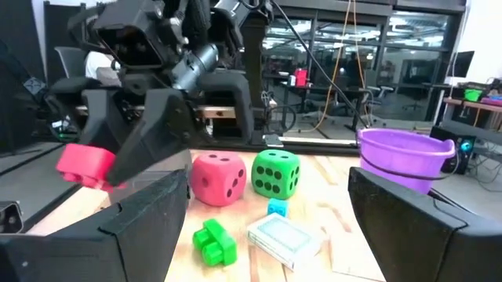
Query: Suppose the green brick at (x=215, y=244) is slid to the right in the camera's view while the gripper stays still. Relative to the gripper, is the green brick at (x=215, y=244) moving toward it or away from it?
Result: toward it
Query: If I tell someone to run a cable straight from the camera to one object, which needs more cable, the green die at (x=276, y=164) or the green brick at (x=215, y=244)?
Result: the green die
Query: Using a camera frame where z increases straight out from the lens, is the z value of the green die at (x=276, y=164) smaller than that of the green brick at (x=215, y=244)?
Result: no
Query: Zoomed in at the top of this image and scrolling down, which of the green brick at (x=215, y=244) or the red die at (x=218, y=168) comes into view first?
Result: the red die
